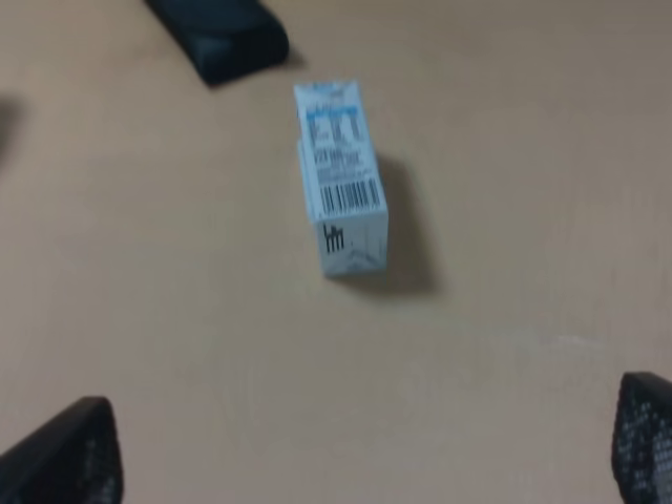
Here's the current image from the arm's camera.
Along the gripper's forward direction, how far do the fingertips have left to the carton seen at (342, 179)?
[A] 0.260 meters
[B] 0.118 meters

[A] 0.260 meters

